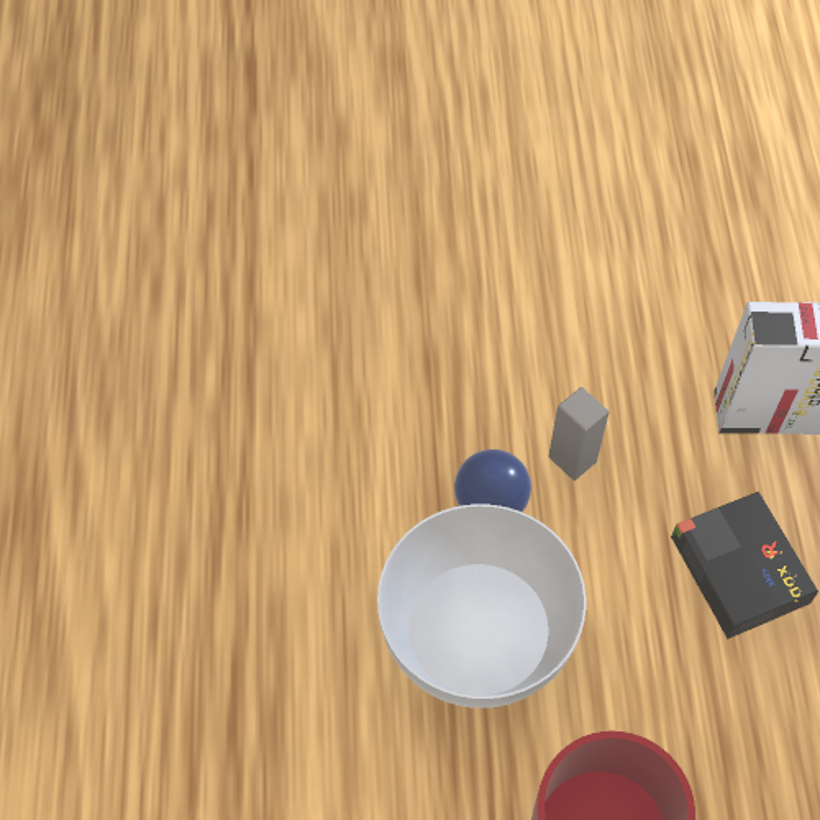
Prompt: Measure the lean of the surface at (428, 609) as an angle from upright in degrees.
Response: 90°

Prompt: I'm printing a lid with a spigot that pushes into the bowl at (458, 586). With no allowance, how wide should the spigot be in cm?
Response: 9.6 centimetres

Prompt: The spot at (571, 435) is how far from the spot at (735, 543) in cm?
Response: 10.1 centimetres

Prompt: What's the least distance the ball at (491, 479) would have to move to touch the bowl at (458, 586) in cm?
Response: 0.7 centimetres

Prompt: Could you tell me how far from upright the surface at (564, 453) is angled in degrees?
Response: 0°

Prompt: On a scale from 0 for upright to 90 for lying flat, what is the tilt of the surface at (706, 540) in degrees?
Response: 90°

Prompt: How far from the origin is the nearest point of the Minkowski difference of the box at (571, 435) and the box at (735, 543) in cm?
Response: 5.8 centimetres

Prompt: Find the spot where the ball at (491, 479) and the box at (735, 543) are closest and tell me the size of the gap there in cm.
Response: 7.7 centimetres

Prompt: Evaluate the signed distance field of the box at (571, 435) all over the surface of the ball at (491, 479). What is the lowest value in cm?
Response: 2.3 centimetres

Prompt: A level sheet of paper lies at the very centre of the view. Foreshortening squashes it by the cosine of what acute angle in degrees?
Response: 30°

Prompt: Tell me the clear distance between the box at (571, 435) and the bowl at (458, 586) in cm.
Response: 5.2 centimetres

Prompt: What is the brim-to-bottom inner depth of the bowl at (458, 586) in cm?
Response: 4.0 centimetres

